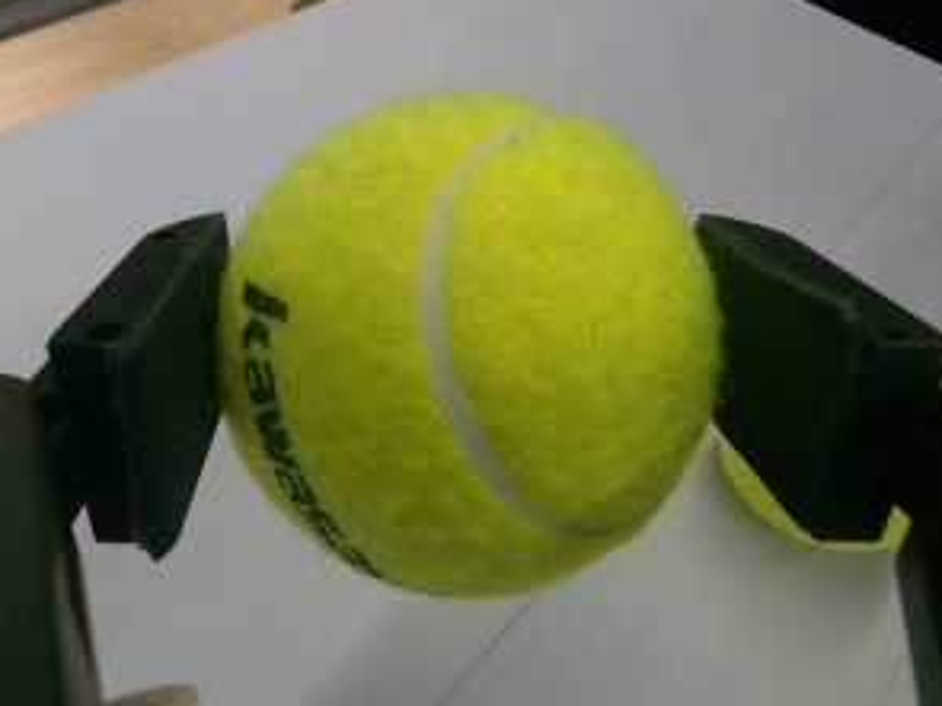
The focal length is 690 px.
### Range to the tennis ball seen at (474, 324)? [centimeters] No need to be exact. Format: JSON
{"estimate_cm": 7}

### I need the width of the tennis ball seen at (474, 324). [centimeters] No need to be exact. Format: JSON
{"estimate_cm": 7}

